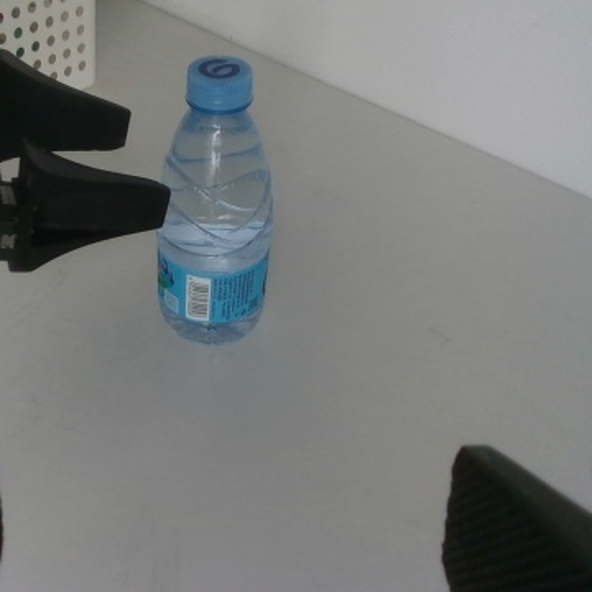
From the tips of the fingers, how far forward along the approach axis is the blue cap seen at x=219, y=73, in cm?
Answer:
Approx. 27.0 centimetres.
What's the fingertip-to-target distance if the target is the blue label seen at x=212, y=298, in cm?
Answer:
The gap is 30.8 centimetres.
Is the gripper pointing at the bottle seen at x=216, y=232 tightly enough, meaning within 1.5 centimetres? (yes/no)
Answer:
no
